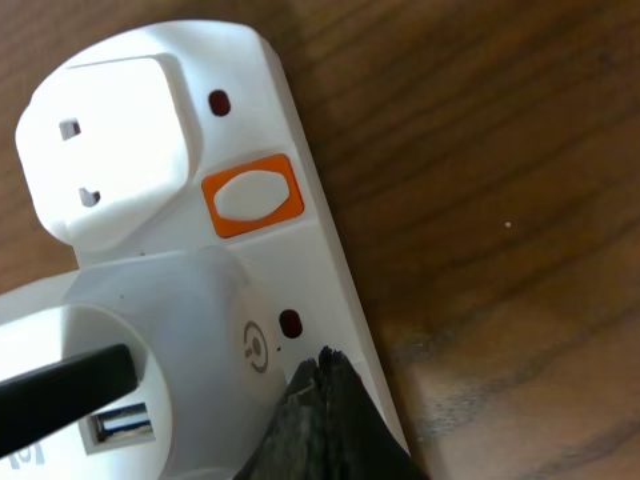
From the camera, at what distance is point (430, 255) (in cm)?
11.6

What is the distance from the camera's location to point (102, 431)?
75 mm

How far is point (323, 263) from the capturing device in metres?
0.103

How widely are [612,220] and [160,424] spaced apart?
0.109 metres

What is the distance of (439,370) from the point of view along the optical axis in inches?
4.59

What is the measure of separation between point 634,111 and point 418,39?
0.178 ft

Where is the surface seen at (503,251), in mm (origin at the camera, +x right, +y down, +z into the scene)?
(47, 3, 112)

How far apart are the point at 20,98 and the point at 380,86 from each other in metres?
0.122

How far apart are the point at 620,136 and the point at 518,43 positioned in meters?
0.033

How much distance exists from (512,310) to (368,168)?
0.171 feet

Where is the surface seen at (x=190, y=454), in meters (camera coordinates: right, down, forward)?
(-0.021, 0.035, 0.070)

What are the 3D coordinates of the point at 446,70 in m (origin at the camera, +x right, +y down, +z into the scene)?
(0.033, -0.044, 0.113)

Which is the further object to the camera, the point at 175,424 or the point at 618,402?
the point at 618,402

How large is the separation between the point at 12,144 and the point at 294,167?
0.109 metres

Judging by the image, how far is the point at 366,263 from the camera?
0.392ft

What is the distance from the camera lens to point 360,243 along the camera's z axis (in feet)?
0.393

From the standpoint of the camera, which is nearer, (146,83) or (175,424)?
(175,424)

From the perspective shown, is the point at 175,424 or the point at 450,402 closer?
the point at 175,424

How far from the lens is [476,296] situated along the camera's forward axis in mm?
114

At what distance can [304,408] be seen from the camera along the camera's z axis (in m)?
0.073

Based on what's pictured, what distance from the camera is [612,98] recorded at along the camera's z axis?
0.105 metres
